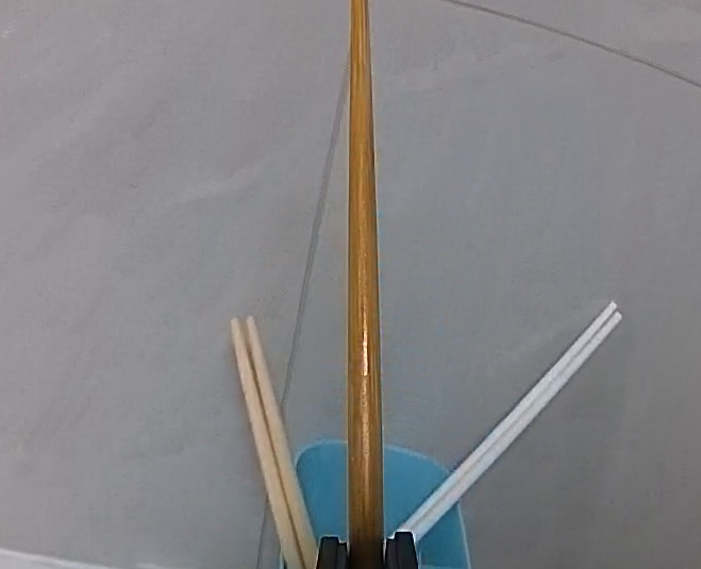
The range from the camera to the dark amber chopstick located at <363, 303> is 13.5 centimetres.
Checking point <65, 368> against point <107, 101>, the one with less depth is point <107, 101>.
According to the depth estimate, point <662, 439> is 31.1 centimetres from the camera.
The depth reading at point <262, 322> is 27.1 centimetres.
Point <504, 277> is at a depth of 26.5 centimetres.
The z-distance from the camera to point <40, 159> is 23.2 centimetres.
